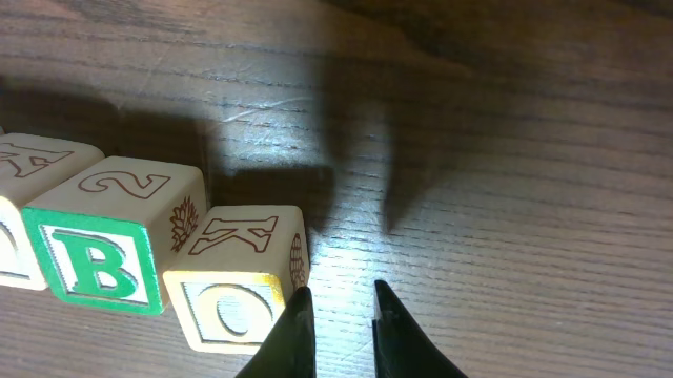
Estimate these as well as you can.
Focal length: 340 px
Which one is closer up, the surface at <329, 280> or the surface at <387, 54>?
The surface at <387, 54>
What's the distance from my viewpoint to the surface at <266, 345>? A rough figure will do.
Approx. 6 centimeters
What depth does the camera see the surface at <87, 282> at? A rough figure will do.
Approx. 9 centimeters
